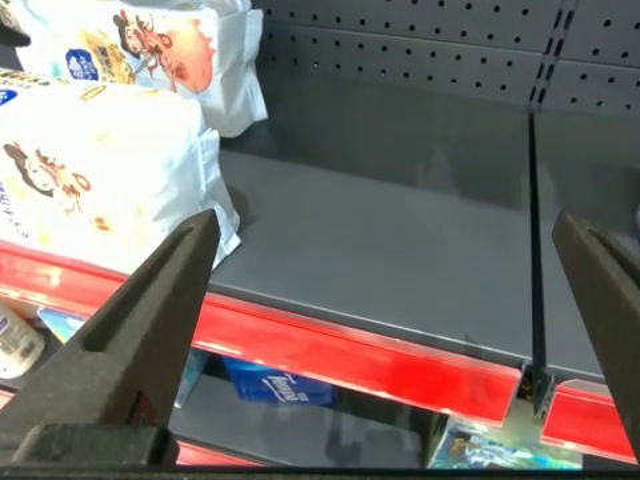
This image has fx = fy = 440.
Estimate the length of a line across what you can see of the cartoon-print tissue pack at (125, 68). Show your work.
True size ≈ 20.5 cm
Edge pixels: (24, 68), (254, 68)
Apparent size = 254 - 24 = 230 px
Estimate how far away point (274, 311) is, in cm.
28.5
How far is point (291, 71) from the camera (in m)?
0.491
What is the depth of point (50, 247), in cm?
27.5
